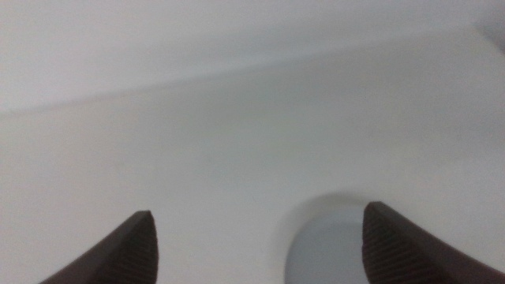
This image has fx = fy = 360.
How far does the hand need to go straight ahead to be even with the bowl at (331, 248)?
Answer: 256 millimeters
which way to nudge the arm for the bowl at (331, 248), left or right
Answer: right
